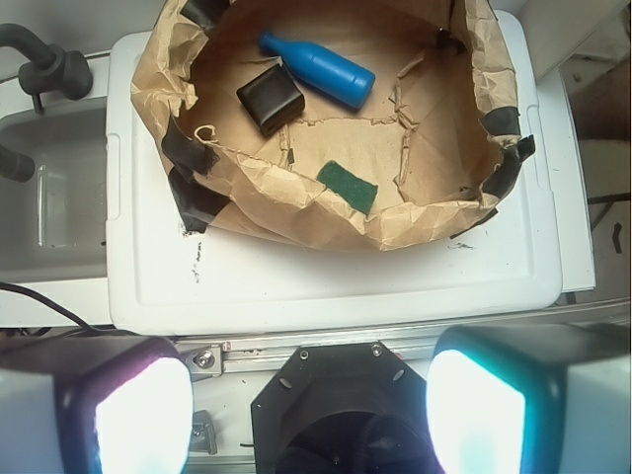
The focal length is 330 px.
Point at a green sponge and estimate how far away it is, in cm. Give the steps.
Position in the image: (348, 187)
Opposite edges: (319, 171), (373, 201)
Span in pixels = sqrt((373 - 319)^2 + (201 - 171)^2) = 62 px
Physical span: about 5.3 cm
Depth = focal length * physical span / span in pixels = 330 * 5.3 / 62 = 28.2 cm
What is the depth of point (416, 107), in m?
0.30
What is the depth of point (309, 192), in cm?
18.5
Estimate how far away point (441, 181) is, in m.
0.29
